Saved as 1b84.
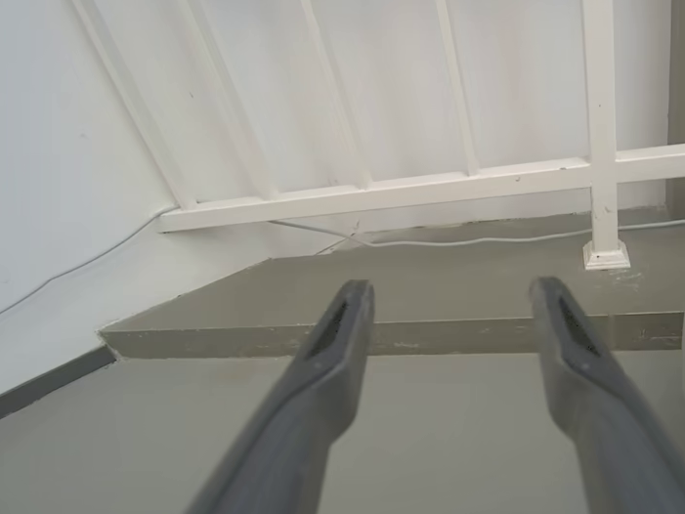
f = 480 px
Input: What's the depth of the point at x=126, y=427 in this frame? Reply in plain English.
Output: The depth is 91.5 centimetres.
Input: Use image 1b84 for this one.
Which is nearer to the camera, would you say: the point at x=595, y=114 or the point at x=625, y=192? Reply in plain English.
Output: I'd say the point at x=595, y=114.
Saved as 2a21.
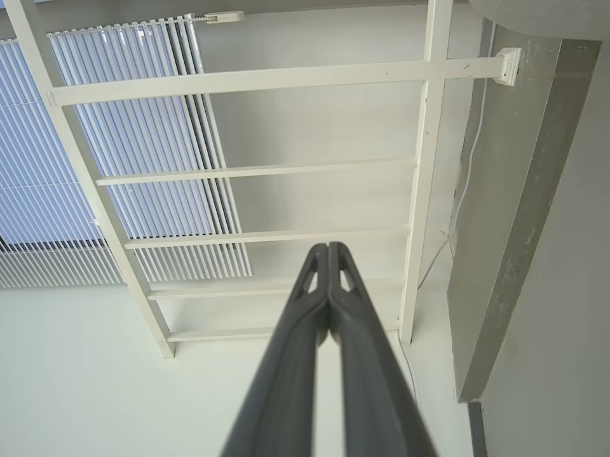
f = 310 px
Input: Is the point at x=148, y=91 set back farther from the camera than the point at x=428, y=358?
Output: no
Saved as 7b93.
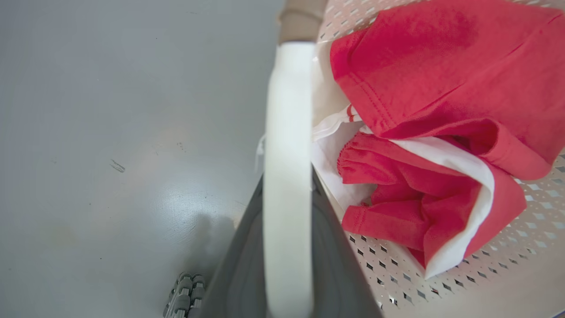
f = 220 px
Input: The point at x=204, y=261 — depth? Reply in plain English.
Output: 40.8 centimetres from the camera.
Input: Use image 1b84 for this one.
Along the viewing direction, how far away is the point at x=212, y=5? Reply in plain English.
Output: It's about 101.4 centimetres away.
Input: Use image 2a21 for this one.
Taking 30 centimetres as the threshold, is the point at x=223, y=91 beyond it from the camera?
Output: yes
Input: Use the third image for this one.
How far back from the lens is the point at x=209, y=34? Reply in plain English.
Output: Looks like 33.1 centimetres.
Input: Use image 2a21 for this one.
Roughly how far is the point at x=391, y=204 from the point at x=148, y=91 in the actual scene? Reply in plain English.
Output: Roughly 78.6 centimetres in a straight line.
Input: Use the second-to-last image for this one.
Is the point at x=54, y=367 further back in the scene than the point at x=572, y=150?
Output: yes
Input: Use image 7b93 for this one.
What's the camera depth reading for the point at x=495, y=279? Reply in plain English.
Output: Around 15.7 centimetres.
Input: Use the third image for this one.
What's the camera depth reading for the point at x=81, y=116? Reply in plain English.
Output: I'd say 30.3 centimetres.
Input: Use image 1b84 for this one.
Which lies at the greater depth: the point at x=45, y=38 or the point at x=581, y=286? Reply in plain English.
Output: The point at x=45, y=38 is the farther one.
